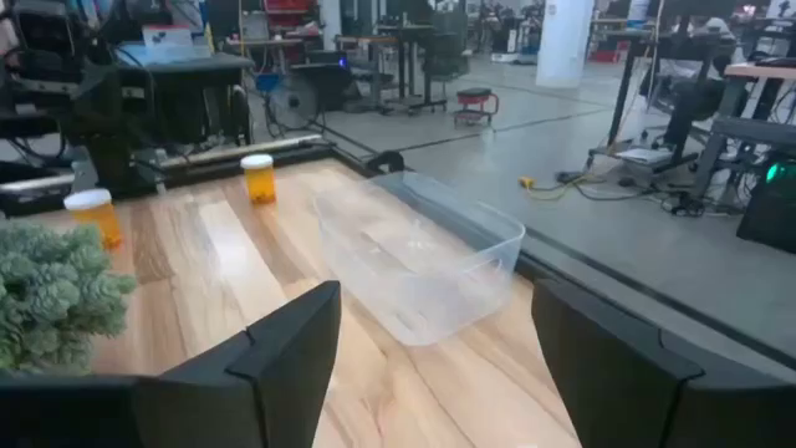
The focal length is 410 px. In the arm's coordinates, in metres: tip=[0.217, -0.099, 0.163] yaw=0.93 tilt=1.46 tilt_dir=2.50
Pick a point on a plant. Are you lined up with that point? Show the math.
Plant: at (62, 298)
Spot straight below the gripper: below the picture
Offset right in the picture ~ -0.213 m
Offset up in the picture ~ 0.105 m
Picture right, in the arm's axes = (cos(yaw), sin(yaw)) = (cos(0.93), sin(0.93)) = (0.598, 0.802)
Picture up, in the arm's axes = (-sin(yaw), cos(yaw)) = (-0.802, 0.598)
Move = offset right * picture right + offset up * picture up = -0.213 * (0.598, 0.802) + 0.105 * (-0.802, 0.598) = (-0.212, -0.108) m
Target = tip + move = (0.217, -0.099) + (-0.212, -0.108) = (0.005, -0.207) m
Distance to move = sqrt((-0.212)**2 + (-0.108)**2) = 0.238 m
Lined up (within 0.02 m)? 0.238 >= 0.02, so no
